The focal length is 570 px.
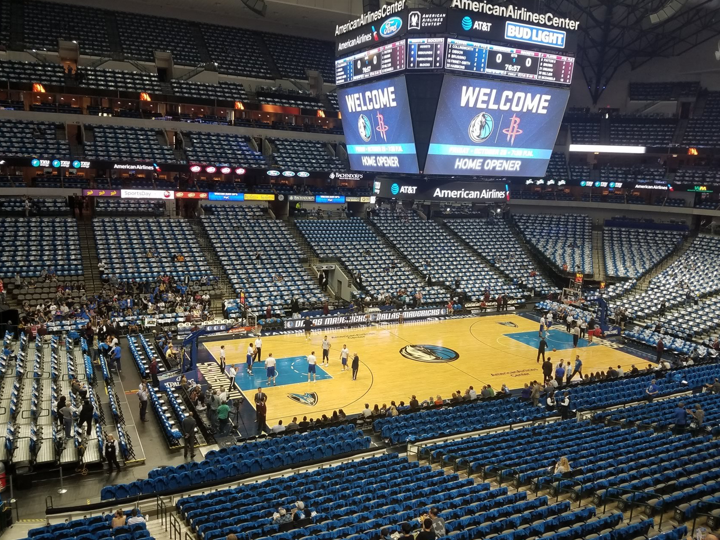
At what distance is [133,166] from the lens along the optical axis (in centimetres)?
3678

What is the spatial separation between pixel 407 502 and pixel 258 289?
73.3ft

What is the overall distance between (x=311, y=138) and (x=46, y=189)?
64.0 ft

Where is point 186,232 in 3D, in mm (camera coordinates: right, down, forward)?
(-10979, -2368, 36269)

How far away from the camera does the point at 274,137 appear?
44579 mm

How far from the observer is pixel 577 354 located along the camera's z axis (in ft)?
90.3

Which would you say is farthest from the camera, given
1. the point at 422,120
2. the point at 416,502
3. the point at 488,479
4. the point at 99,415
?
the point at 422,120

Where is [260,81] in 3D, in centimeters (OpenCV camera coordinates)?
(-823, -1562, 4727)

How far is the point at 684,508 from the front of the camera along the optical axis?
1061 centimetres

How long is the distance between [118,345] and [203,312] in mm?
7952

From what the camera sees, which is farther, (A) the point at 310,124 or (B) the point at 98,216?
(A) the point at 310,124

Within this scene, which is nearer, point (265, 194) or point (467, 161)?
point (467, 161)

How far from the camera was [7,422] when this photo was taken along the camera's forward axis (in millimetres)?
15198

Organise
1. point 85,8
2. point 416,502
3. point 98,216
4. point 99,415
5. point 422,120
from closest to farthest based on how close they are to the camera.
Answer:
point 416,502 → point 99,415 → point 422,120 → point 98,216 → point 85,8

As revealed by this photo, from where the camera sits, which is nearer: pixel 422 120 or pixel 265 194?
pixel 422 120

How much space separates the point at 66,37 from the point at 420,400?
38.0 metres

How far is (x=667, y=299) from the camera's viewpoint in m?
34.2

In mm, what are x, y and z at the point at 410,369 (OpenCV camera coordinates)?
(2143, 4233, 24170)

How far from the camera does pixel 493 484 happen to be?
13.6 m

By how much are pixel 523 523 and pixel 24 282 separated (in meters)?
26.6

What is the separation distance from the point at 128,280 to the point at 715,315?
3185cm

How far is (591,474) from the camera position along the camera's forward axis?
1243 cm

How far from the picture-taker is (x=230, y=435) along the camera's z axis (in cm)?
1746
